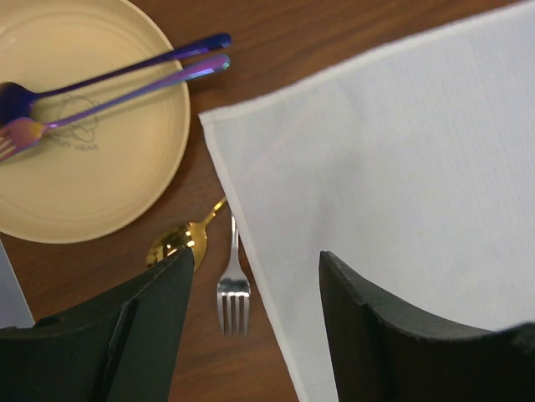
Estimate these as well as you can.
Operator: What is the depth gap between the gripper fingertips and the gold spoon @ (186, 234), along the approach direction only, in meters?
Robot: 0.07m
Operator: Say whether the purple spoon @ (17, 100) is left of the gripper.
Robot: Yes
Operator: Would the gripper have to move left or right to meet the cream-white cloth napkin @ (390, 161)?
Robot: Right
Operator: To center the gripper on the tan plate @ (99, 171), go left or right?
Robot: Left
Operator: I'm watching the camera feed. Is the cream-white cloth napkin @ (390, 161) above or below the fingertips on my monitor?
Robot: Above
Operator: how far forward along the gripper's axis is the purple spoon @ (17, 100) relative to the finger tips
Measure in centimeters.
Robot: 14cm
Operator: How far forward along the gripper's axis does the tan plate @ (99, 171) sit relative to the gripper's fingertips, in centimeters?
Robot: 12cm
